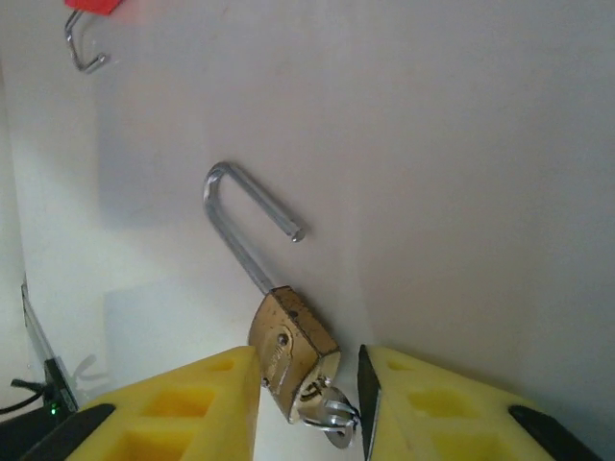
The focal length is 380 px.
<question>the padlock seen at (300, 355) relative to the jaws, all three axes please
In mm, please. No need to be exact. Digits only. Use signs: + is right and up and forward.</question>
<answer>(-3, +2, +1)</answer>
